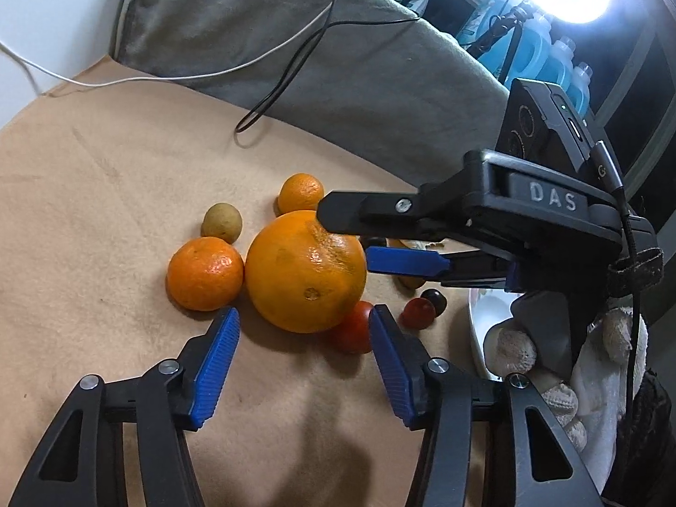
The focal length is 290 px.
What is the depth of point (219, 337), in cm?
9.9
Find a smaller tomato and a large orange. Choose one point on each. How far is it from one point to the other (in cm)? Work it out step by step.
Smaller tomato: at (418, 314), depth ≈ 19.3 cm
Large orange: at (304, 273), depth ≈ 12.1 cm
Offset across the image ≈ 9.2 cm
Depth offset = 19.3 - 12.1 = 7.2 cm
Distance = √(offset across the image² + depth offset²) = √(9.2² + 7.2²) = 11.7 cm
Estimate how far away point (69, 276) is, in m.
0.113
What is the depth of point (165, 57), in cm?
25.8
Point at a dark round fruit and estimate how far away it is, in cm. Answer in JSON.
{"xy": [433, 296], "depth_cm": 21.3}
